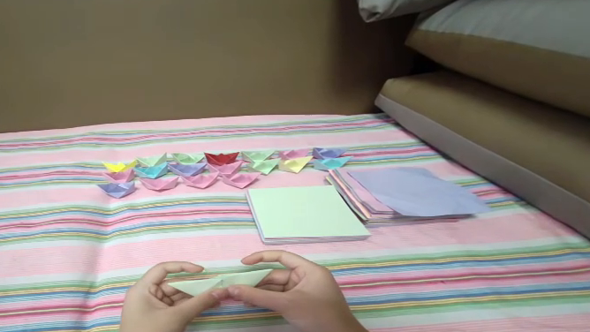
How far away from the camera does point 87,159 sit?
19.19 inches

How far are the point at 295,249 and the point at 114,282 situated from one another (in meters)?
0.250

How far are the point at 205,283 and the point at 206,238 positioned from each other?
14.8 cm

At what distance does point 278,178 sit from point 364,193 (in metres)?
0.141

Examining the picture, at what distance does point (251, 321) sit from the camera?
0.914ft

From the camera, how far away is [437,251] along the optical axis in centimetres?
44.4

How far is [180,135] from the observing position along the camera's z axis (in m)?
0.607

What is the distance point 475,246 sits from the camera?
0.468m

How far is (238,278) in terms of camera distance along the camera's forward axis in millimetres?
238

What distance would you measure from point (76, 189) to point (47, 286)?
234 mm

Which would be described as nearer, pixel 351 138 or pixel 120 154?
pixel 120 154

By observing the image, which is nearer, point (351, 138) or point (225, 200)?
point (225, 200)

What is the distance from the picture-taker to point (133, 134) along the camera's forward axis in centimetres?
59.8

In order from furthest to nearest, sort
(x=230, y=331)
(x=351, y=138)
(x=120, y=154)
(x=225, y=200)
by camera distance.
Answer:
(x=351, y=138) → (x=120, y=154) → (x=225, y=200) → (x=230, y=331)

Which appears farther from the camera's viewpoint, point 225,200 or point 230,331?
point 225,200

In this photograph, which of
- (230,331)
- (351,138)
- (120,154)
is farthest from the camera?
(351,138)

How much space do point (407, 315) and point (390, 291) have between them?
0.035 m

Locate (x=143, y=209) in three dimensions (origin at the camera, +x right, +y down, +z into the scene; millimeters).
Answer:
(-226, 82, 395)

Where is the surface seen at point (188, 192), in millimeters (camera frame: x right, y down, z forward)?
(-169, 53, 454)

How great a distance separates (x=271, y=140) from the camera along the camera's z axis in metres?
0.643

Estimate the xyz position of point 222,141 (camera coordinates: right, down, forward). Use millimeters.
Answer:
(-142, -71, 595)

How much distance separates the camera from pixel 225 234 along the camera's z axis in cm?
38.7

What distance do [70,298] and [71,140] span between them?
49.2 cm
